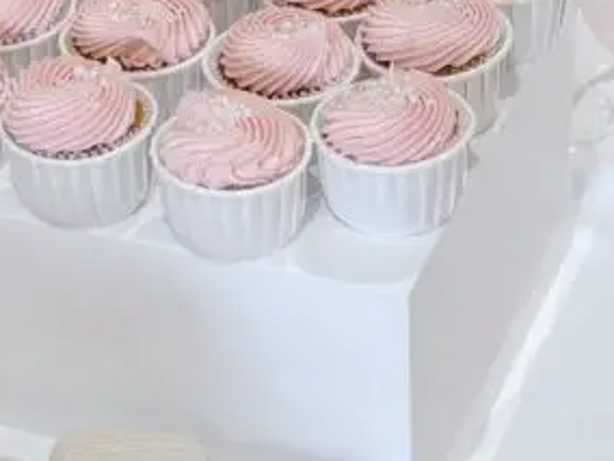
0.09 m of clearance, enough for the pink frosted cupcake at (78, 141)? Reply YES or NO.

YES.

i wonder if the white fluted cupcake liner at (394, 185) is wider than 0.1 m
Reply YES or NO.

NO.

